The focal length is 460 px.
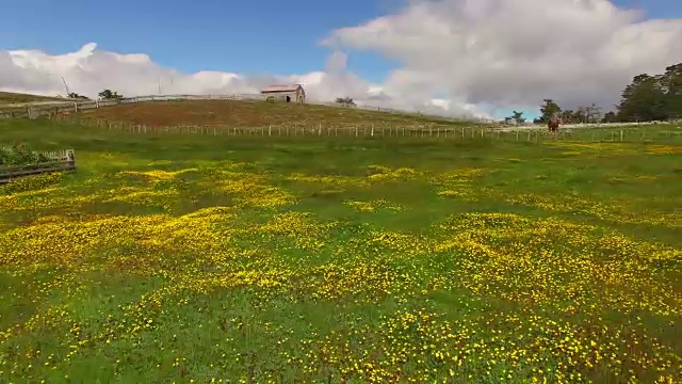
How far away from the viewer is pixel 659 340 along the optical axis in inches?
596

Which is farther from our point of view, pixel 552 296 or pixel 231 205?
pixel 231 205

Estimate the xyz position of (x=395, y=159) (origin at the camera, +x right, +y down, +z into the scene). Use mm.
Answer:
(6575, -3894, 55625)

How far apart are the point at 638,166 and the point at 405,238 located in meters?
33.7

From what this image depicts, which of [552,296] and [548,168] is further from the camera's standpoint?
[548,168]

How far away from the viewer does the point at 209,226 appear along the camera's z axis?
93.2 ft

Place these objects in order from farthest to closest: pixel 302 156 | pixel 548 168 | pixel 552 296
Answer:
pixel 302 156 > pixel 548 168 > pixel 552 296

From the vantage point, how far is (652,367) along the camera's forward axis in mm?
13781

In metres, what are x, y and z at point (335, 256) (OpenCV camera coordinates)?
(-0.29, 3.23, 23.27)

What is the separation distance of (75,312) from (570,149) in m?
62.7

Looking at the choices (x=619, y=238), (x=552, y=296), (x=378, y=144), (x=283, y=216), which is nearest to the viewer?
(x=552, y=296)

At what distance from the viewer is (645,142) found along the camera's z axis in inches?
2766

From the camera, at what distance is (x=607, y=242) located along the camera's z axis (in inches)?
958

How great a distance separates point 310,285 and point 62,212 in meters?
21.6

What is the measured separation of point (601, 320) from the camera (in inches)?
650

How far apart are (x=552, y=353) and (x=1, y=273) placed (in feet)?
76.7

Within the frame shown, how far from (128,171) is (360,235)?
101 feet

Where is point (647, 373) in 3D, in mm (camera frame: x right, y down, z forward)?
(8929, 5295, 13531)

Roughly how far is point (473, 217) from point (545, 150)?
38847 millimetres

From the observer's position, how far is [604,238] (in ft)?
82.0

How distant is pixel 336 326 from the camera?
54.7ft

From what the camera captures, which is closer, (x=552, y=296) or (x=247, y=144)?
(x=552, y=296)

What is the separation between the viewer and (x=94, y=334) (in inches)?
648
